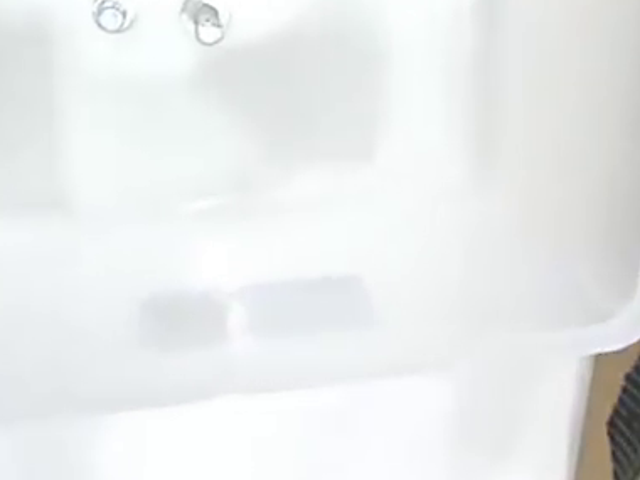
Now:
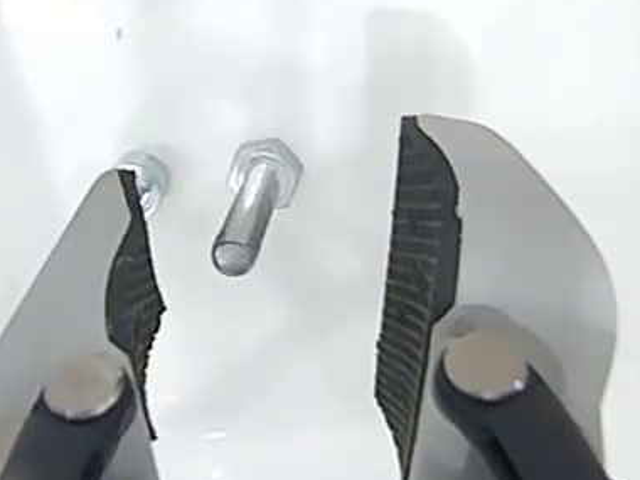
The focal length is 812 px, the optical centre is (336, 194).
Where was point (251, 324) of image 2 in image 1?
[185, 117]
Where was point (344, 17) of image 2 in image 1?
out of view
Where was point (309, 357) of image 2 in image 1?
[210, 159]
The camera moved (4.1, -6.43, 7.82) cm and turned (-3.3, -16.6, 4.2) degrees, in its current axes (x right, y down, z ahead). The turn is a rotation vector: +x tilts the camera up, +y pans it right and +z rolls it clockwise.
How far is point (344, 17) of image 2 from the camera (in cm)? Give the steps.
Same point in image 1: out of view, so can't triangulate
Estimated depth ≈ 15.7 cm
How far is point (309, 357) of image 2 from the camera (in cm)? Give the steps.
Same point in image 1: (210, 159)
Lens distortion: small
Without the rotation = (210, 159) rotated by (3.3, 16.6, -4.2) degrees = (443, 113)
Parallax in y = 113 - 357 = -244 px
Pixels from centre = 113 - 194 = -81 px
Depth = (focal length * move down - pixels from centre * move ahead) / parallax = (812 * (-6.43) - (-81) * 7.82) / (-244) = (-5221.16 - (-633.42)) / (-244) = -4587.74 / (-244) = 18.8 cm
